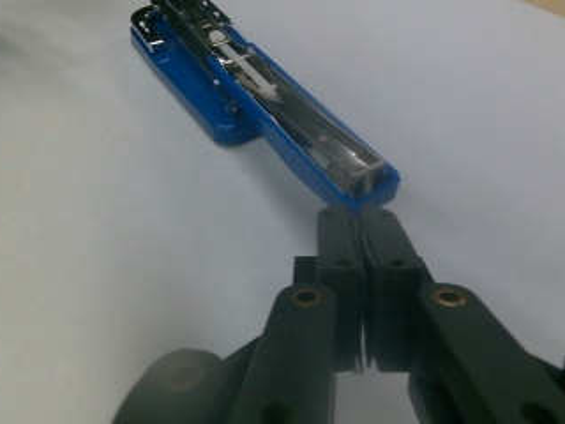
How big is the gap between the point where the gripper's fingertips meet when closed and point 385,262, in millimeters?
36

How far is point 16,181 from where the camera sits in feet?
0.620

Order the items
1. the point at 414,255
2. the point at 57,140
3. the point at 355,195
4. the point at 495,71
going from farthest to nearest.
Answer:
the point at 495,71, the point at 57,140, the point at 355,195, the point at 414,255

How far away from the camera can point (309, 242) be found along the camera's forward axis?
16.0cm

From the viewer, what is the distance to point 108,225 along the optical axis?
171 mm

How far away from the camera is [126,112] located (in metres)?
0.217

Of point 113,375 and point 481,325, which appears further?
point 113,375

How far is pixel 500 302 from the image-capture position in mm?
139

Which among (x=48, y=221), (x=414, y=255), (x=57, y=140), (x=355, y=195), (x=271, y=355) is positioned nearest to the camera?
(x=271, y=355)

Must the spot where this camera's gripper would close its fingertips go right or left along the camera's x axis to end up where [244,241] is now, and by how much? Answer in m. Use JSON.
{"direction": "left", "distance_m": 0.035}

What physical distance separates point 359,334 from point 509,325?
0.090m

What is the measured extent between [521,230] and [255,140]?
0.434 ft

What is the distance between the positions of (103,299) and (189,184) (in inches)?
2.39

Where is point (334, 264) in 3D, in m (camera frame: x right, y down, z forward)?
(0.011, 0.011, 0.077)

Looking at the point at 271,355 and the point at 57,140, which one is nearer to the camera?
the point at 271,355

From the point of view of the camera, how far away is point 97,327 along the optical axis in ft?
0.471

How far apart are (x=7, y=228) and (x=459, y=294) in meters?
0.181

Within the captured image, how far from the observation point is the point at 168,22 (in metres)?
0.228

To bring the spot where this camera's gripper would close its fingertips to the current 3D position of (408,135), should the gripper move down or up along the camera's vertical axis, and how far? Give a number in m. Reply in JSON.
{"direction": "up", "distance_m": 0.047}

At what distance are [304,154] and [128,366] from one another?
96 millimetres

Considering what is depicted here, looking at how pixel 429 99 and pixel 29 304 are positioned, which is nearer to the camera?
pixel 29 304

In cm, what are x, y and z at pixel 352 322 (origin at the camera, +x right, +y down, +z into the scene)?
(1.4, 2.2, 7.6)

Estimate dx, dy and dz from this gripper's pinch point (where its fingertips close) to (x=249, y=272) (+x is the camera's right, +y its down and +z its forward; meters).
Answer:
(-0.032, 0.018, 0.042)

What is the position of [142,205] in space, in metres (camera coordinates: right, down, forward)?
(-0.062, -0.003, 0.177)

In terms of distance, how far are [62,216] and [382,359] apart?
0.505 ft

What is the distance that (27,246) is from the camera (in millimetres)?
167

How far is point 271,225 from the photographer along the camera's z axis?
166 mm
